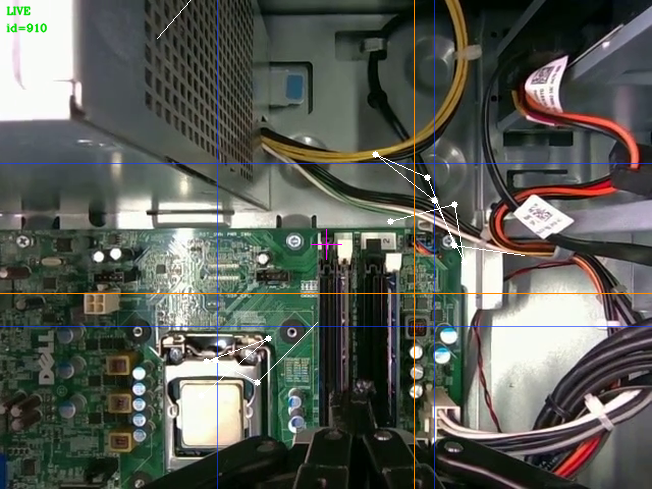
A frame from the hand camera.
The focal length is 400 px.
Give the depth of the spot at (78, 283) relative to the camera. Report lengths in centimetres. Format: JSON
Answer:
{"result_cm": 19.5}
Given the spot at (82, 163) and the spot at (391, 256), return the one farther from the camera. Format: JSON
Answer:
{"result": "spot at (391, 256)"}
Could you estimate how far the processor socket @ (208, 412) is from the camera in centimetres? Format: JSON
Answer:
{"result_cm": 18.8}
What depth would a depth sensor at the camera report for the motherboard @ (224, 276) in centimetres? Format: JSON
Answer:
{"result_cm": 19.3}
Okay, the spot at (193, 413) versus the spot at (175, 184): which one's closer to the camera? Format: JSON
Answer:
{"result": "spot at (175, 184)"}
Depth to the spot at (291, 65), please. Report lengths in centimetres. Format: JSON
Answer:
{"result_cm": 20.2}
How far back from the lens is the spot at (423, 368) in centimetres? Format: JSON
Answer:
{"result_cm": 18.3}
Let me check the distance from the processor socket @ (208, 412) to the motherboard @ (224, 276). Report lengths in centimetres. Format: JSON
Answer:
{"result_cm": 6.4}
